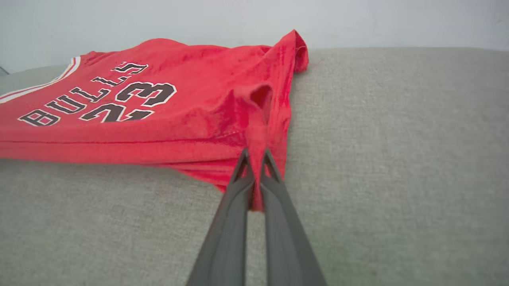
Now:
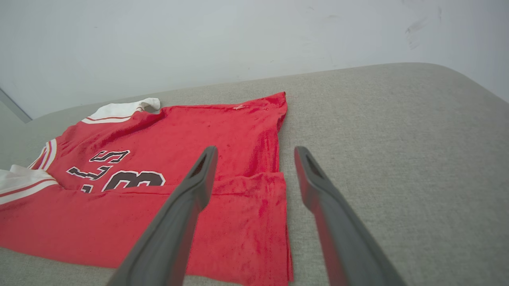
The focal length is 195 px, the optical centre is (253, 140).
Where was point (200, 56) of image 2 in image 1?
[171, 10]
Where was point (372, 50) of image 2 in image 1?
[413, 27]
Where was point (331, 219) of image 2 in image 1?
on the gripper
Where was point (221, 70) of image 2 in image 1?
[201, 33]
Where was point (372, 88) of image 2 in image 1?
[423, 111]
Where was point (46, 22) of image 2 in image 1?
out of view
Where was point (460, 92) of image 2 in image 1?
out of view
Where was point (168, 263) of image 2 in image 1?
on the gripper
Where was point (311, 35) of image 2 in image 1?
out of view
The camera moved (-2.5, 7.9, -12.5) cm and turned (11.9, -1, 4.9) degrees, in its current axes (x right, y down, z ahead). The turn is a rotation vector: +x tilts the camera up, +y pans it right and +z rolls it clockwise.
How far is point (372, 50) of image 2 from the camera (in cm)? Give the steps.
Same point in image 1: (413, 27)
Lens distortion: too large to triangulate
Estimated depth: about 51.5 cm
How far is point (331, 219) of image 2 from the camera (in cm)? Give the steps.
Same point in image 1: it moves with the camera, so can't triangulate
Estimated depth: about 6.7 cm
